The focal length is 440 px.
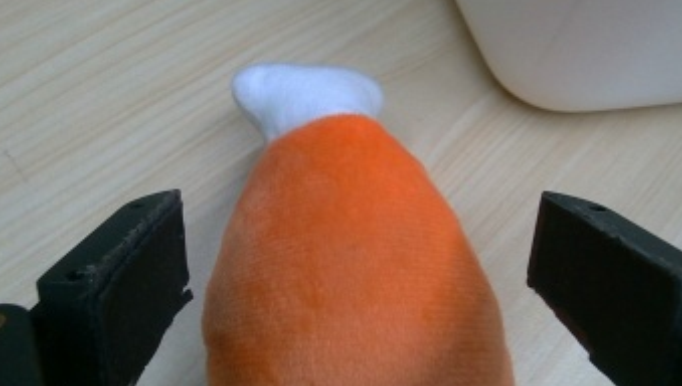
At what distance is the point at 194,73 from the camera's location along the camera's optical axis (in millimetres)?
183

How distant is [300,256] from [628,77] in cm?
14.0

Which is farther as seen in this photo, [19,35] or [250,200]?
[19,35]

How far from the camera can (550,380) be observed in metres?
0.140

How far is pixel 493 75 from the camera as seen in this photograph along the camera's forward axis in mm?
195

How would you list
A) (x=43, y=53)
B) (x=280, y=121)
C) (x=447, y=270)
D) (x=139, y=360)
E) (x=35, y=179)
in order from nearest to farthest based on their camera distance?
(x=139, y=360) < (x=447, y=270) < (x=280, y=121) < (x=35, y=179) < (x=43, y=53)

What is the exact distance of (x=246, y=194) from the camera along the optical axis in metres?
0.119

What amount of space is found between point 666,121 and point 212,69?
19.5 centimetres

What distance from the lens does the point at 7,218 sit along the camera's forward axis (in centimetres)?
14.8

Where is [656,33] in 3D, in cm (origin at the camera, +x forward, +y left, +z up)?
(14.2, -10.0, 5.1)

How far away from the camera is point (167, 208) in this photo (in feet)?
0.282

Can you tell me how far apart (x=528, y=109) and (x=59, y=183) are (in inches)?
7.41

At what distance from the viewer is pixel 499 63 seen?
17.8 cm

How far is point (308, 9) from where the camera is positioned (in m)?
0.205

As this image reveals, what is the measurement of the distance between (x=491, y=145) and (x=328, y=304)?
0.114 meters

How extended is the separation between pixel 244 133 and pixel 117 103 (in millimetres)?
54

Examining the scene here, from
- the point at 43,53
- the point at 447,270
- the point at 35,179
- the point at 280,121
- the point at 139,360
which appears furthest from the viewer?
the point at 43,53

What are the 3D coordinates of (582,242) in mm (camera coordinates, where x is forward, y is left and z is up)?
(84, -45, -9)

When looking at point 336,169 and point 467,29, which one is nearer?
point 336,169

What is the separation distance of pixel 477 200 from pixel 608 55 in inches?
2.55

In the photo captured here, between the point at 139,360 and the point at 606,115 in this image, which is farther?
the point at 606,115

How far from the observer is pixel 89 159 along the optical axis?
161 millimetres

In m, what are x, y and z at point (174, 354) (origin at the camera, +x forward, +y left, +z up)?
(0.133, 0.052, -0.050)
